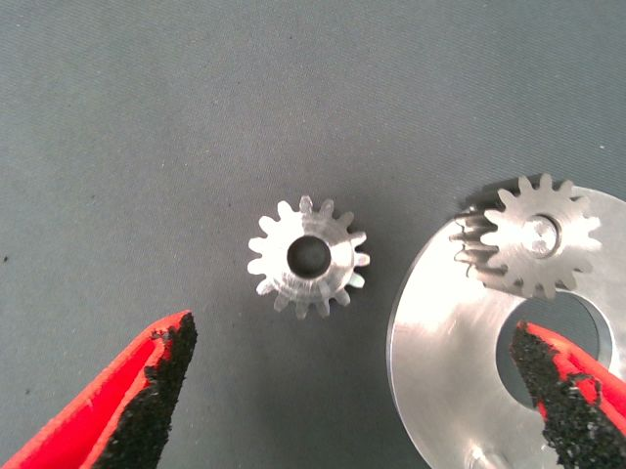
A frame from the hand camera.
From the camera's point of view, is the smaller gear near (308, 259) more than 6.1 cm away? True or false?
True
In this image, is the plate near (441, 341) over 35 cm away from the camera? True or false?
False
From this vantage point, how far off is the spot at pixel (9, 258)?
14.7 cm
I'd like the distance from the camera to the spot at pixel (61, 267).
14.8 cm
